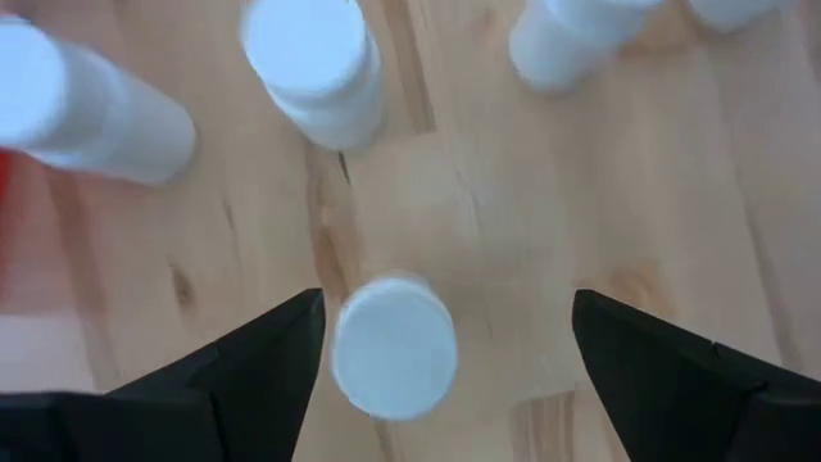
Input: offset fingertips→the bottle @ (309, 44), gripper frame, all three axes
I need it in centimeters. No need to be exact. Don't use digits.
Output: left by four centimetres, up by seven centimetres, forward by three centimetres
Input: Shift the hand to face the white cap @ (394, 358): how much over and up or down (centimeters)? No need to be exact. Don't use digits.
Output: left by two centimetres, down by two centimetres
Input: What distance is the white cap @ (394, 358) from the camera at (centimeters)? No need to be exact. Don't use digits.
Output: twelve centimetres
